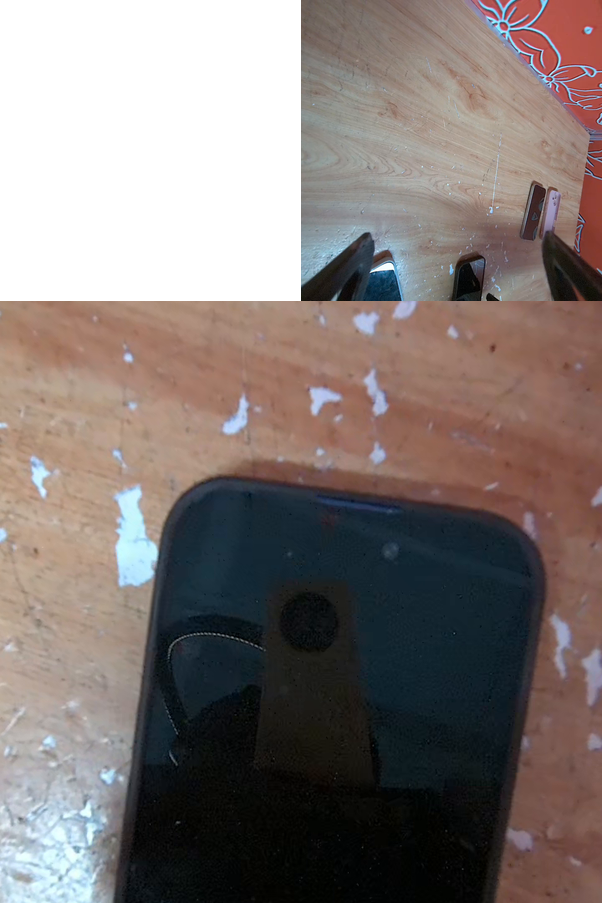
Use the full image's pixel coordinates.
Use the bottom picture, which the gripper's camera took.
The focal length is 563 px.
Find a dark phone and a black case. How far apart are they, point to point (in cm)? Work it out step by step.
Dark phone: pixel (329, 789), depth ≈ 11.1 cm
Black case: pixel (532, 600), depth ≈ 10.6 cm
Offset across the image ≈ 5.1 cm
Depth offset = 11.1 - 10.6 = 0.5 cm
Distance = √(offset across the image² + depth offset²) = √(5.1² + 0.5²) = 5.1 cm
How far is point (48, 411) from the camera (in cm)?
12.2
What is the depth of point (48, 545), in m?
0.123
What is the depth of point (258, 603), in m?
0.110
